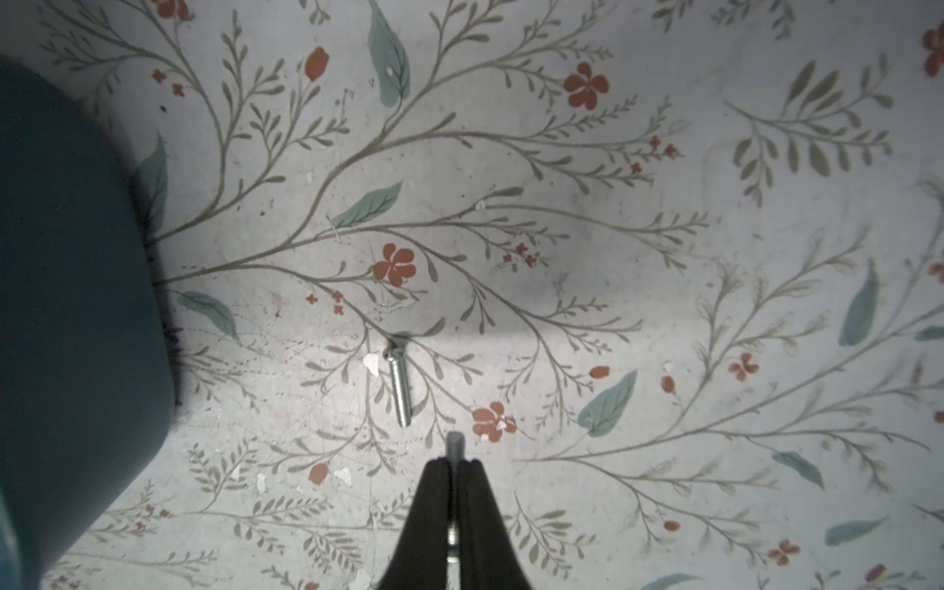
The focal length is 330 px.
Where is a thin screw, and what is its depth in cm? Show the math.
Pixel: (395, 353)
Opposite edges: (391, 344), (409, 424)
Size in pixels = √((409 − 391)² + (424 − 344)²) = 82 px
Actual size ≈ 3.3 cm
Depth = focal length × actual size ÷ size in pixels = 330 × 3.3 ÷ 82 = 13.3 cm
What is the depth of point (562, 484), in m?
0.15
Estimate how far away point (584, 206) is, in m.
0.13
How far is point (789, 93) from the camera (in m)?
0.12
